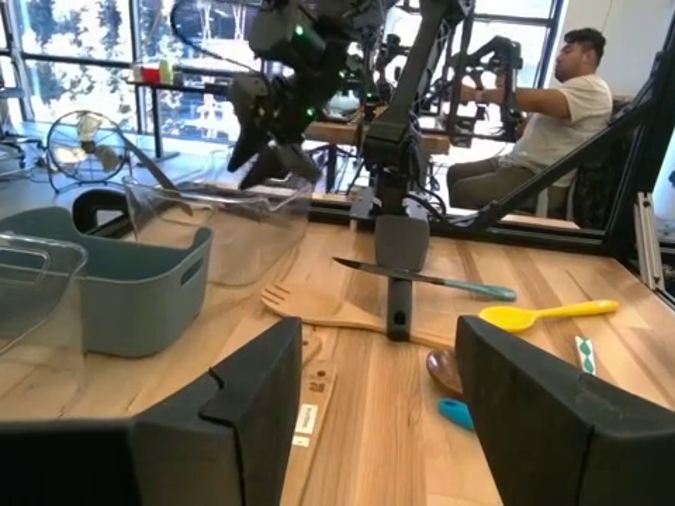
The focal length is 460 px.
Which has the lower depth value, pixel (x=183, y=345) or pixel (x=663, y=460)? Tell me briefly. The closer one is pixel (x=663, y=460).
Which has the lower depth value, pixel (x=197, y=114) or pixel (x=291, y=259)? Tell me briefly. The closer one is pixel (x=291, y=259).
Which has the lower depth value, pixel (x=381, y=319) or pixel (x=376, y=134)? Tell me briefly. The closer one is pixel (x=381, y=319).
Give the depth of pixel (x=426, y=248) relative to the camera. Report lengths in centimeters. Tell me briefly. That's 62.2 cm.
How much distance lies between pixel (x=426, y=248) and pixel (x=376, y=134), point to point, in centimeters? Tell me briefly. My estimate is 19.0 cm.
